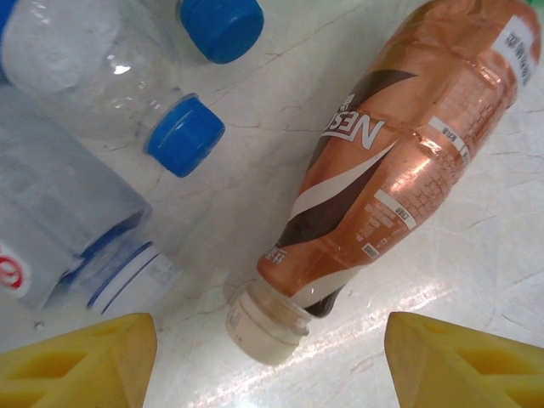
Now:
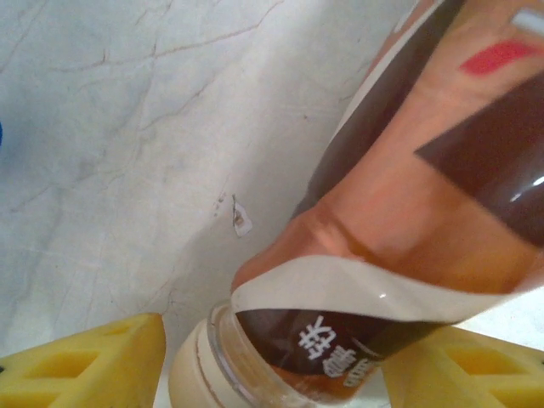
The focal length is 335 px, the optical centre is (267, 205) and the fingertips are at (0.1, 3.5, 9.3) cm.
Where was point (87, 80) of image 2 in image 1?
[246, 134]
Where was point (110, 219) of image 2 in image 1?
[241, 216]
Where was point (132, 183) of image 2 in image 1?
[258, 196]
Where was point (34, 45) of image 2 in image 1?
[220, 108]
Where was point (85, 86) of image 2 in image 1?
[243, 136]
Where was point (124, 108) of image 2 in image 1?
[263, 154]
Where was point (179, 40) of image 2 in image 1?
[302, 126]
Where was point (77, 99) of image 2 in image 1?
[237, 143]
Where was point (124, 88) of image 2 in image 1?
[266, 143]
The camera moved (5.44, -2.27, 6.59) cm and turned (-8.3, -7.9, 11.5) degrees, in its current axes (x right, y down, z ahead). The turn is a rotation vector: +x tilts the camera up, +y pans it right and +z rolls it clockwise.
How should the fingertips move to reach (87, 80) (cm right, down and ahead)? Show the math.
In image 1: (246, 134)
Lens distortion: small
Without the rotation = (246, 134) rotated by (8.3, 7.9, -11.5) degrees = (273, 83)
Disparity in x = 273 − 87 = 186 px
Pixels from centre = 273 − 267 = 6 px
Depth = (focal length × move right − pixels from centre × move ahead) / disparity = (335 × 5.44 − 6 × 6.59) / 186 = (1822.4 − 39.54) / 186 = 1782.86 / 186 = 9.6 cm
Right of the camera = (x − centre x) × depth / focal length = (87 − 267) × 9.6 / 335 = -5.2 cm
Down from the camera = (y − centre y) × depth / focal length = (80 − 205) × 9.6 / 335 = -3.6 cm
Offset = (right, down, depth) − fingertips = (-5.2, -3.6, 9.6) − (0.1, 3.5, 9.3) = (-5.3, -7.1, 0.3) cm
Is that point where the fingertips would close? no
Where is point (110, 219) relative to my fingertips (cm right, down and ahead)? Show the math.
In image 1: (241, 216)
Lens distortion: small
Without the rotation = (241, 216) rotated by (8.3, 7.9, -11.5) degrees = (285, 168)
Disparity in x = 285 − 110 = 175 px
Pixels from centre = 285 − 267 = 18 px
Depth = (focal length × move right − pixels from centre × move ahead) / disparity = (335 × 5.44 − 18 × 6.59) / 175 = (1822.4 − 118.62) / 175 = 1703.78 / 175 = 9.7 cm
Right of the camera = (x − centre x) × depth / focal length = (110 − 267) × 9.7 / 335 = -4.5 cm
Down from the camera = (y − centre y) × depth / focal length = (219 − 205) × 9.7 / 335 = 0.4 cm
Offset = (right, down, depth) − fingertips = (-4.5, 0.4, 9.7) − (0.1, 3.5, 9.3) = (-4.6, -3.1, 0.4) cm
Is that point where the fingertips would close? no
